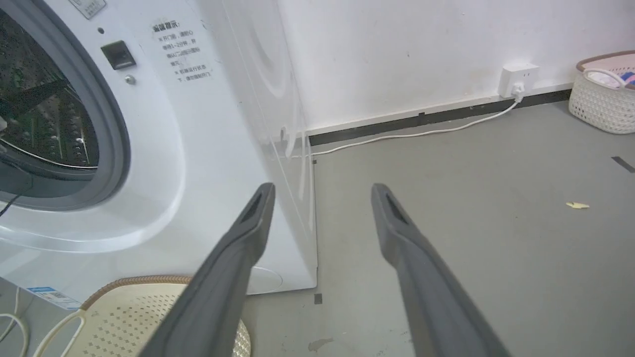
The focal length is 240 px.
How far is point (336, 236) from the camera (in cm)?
58.9
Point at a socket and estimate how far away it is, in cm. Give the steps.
Position in the image: (519, 73)
Edges: (500, 80), (536, 80)
Size in pixels = 536 - 500 = 36 px
Real size ≈ 10.7 cm
Depth = focal length * real size / size in pixels = 240 * 10.7 / 36 = 71.3 cm
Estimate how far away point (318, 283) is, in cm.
51.0
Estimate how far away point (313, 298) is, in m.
0.489
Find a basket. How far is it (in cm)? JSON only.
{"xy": [120, 315], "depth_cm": 44.2}
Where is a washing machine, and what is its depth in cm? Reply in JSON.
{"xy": [153, 124], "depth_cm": 25.6}
